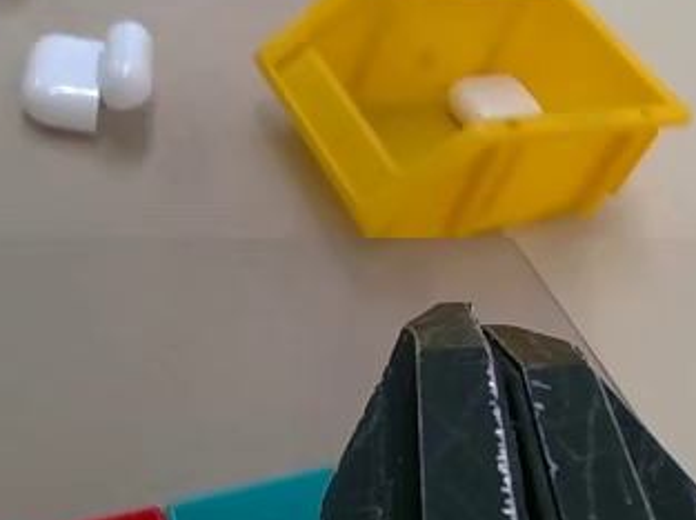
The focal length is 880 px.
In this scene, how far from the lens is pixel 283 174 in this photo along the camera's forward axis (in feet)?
1.34

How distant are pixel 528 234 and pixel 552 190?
0.086ft

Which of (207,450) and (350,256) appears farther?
(350,256)

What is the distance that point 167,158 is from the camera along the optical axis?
392 mm

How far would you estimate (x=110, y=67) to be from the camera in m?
0.39

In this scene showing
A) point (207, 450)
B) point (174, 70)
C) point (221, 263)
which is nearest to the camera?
point (207, 450)

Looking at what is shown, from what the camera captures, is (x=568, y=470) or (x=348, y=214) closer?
(x=568, y=470)

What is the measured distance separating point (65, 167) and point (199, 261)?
0.07 meters

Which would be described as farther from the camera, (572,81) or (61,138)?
(572,81)

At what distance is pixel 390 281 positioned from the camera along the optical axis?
383 millimetres

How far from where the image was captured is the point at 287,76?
1.333 feet

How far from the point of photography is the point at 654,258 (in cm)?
45.6

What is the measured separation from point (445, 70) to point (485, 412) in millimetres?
427

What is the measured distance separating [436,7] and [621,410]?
399 mm

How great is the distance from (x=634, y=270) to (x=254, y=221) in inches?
7.82

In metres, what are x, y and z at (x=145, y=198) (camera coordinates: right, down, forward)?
(-0.083, -0.025, 0.372)

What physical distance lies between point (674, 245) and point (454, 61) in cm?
15.6

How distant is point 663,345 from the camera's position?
412 mm

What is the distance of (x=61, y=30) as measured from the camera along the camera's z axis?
43.1 cm

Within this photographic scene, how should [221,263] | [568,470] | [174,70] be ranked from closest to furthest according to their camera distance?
[568,470] < [221,263] < [174,70]

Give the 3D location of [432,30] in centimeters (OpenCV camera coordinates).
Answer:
(4.4, -11.8, 45.2)

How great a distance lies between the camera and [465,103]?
469 millimetres

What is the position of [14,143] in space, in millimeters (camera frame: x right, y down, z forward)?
(-135, -47, 371)
